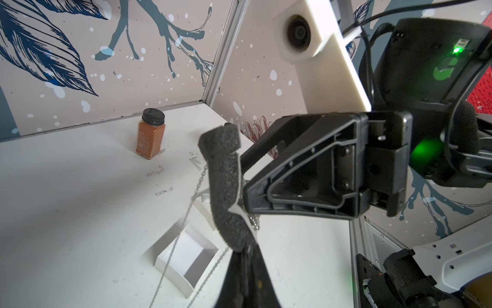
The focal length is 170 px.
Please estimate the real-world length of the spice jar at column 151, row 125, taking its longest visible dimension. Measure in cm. 11.1 centimeters
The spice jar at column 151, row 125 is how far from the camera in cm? 36.5 centimeters
